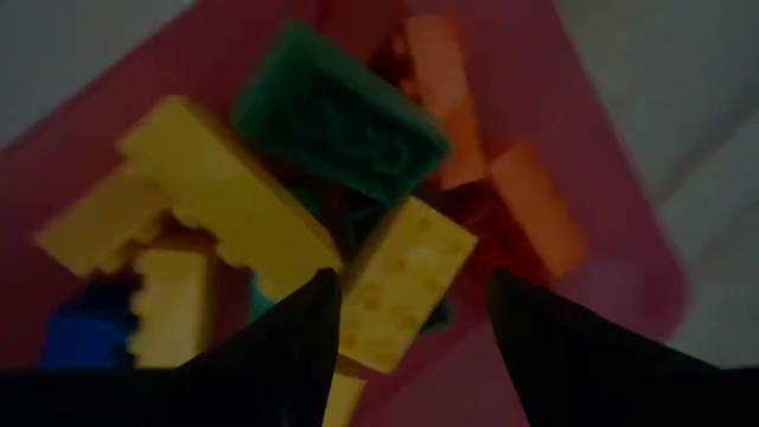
The axial distance from the jaws to the yellow brick at pixel (401,285) is 3 centimeters.
To bring the fingertips to the green brick at pixel (338,113), the gripper must move 2 centimeters left, 5 centimeters up and 2 centimeters forward.
